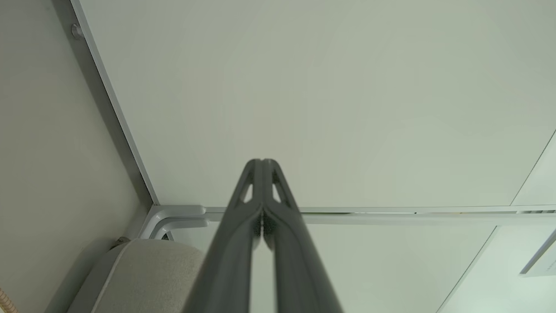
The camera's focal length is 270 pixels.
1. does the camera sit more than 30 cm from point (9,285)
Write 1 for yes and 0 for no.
1
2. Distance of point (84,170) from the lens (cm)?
It's 65.0 cm away.
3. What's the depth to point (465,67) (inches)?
Maybe 23.5 in.
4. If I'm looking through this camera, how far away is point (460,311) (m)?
I'd say 1.269 m.
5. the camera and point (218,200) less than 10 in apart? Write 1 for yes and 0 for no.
0
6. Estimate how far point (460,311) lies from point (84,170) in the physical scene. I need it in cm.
Just about 159.7 cm.
